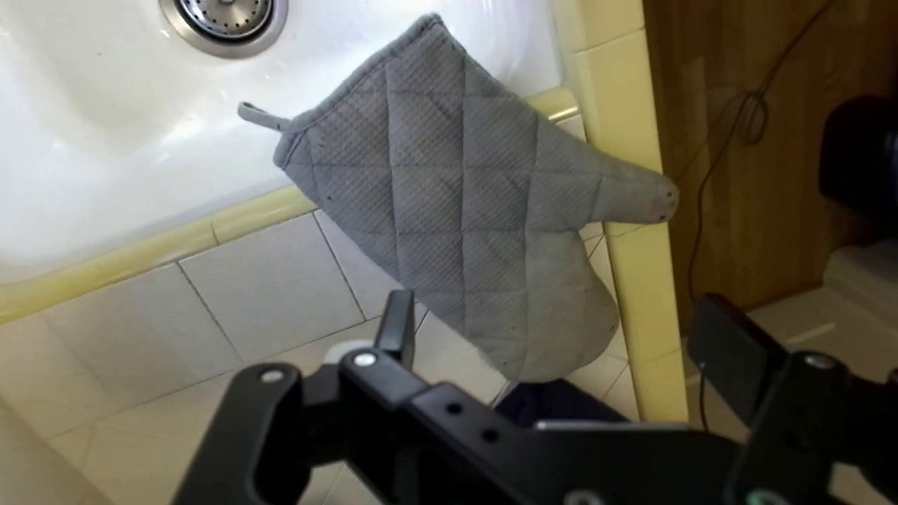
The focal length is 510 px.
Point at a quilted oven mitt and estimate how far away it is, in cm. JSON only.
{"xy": [459, 206], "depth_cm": 36.1}
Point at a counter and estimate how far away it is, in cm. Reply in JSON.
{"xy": [273, 290], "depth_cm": 40.8}
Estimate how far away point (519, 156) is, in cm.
35.2
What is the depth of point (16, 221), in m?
0.400
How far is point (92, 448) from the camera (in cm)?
44.6
